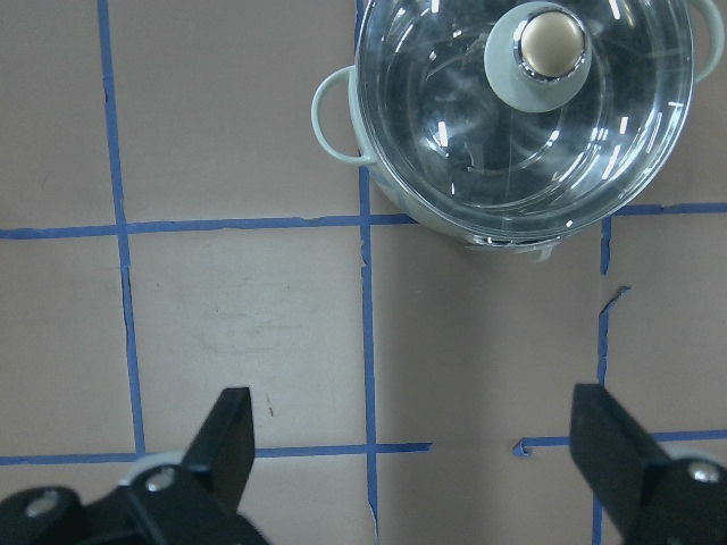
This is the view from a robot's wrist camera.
Input: Depth to the spot at pixel <406, 284>, please. A rough figure will do.
Output: 53cm.
Input: Kindly provide the distance between the spot at pixel <222, 350> and the spot at pixel <544, 303>. A rough figure will do.
Output: Roughly 33cm in a straight line.
Input: please estimate depth for the spot at pixel <627, 390>
A rough figure will do.
Output: Around 55cm.
Input: Please estimate how far the spot at pixel <406, 284> lies from the spot at pixel <603, 194>. A rough figure will do.
Output: It's about 21cm.
Input: distance camera the spot at pixel <601, 292>
A rough figure will do.
Output: Roughly 54cm.
Input: Depth to the spot at pixel <544, 303>, please. A rough figure will do.
Output: Around 54cm.
Input: The spot at pixel <603, 194> is how far from the camera? A rough figure will do.
Output: Maybe 39cm.
